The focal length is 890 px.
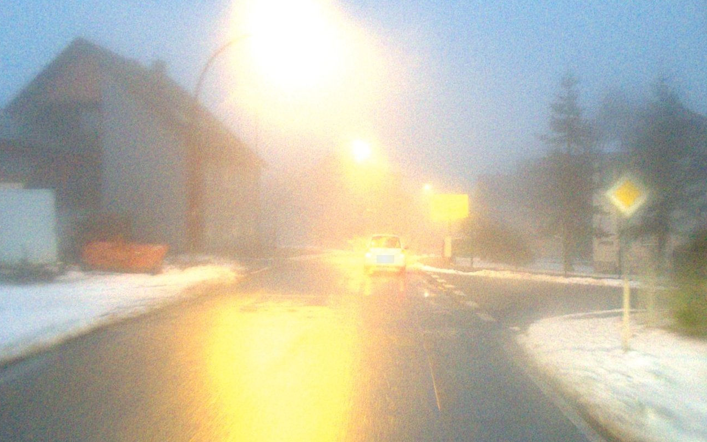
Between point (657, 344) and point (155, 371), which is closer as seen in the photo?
point (155, 371)

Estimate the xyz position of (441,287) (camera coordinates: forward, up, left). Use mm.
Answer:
(67967, -4887, -6772)

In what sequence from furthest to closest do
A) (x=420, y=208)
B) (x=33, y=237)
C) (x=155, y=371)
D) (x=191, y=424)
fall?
1. (x=420, y=208)
2. (x=33, y=237)
3. (x=155, y=371)
4. (x=191, y=424)

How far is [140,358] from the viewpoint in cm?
1054

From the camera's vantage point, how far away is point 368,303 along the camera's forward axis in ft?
64.1

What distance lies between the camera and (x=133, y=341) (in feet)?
39.9

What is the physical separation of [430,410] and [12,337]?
7717 millimetres

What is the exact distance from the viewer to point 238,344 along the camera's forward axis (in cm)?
1191

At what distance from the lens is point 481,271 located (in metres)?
34.3

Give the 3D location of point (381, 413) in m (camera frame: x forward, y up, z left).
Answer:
(7.41, -1.53, -0.23)

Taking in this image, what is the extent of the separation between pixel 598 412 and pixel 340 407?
2248 mm

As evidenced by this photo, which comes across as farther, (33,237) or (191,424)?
(33,237)

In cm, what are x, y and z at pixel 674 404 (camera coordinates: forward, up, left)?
(763, -154, -282)

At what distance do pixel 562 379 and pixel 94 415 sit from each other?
462cm

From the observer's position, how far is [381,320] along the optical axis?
612 inches

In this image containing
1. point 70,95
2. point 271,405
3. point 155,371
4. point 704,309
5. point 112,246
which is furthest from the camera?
point 70,95

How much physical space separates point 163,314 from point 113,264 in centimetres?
1124

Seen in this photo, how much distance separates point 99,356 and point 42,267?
578 inches

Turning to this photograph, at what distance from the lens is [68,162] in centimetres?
5026

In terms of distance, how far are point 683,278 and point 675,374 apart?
1923mm

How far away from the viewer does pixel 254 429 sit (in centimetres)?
695

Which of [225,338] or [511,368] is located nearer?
[511,368]

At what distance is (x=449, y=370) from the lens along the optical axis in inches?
380
